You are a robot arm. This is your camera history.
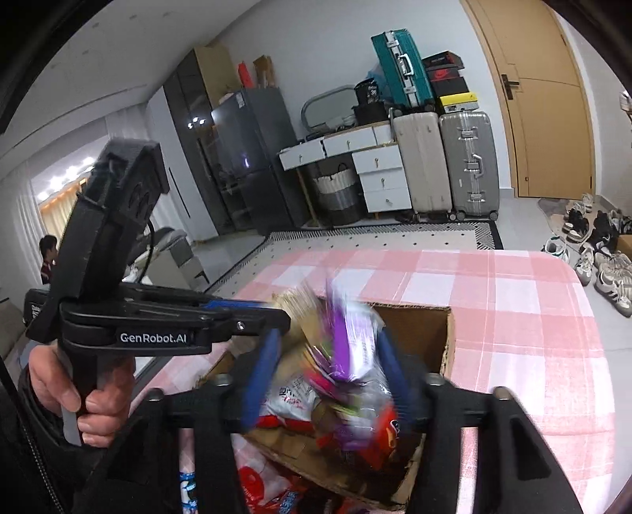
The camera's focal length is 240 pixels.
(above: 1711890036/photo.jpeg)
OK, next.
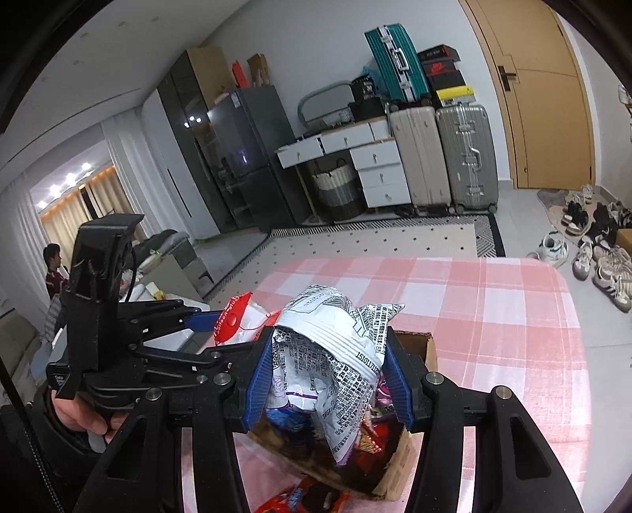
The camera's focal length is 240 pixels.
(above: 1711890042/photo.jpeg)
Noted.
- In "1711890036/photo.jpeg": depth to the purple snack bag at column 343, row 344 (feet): 0.3
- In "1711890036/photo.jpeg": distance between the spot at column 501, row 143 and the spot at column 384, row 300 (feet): 7.4
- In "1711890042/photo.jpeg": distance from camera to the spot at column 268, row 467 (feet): 0.8
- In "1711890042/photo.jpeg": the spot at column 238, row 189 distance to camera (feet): 8.7
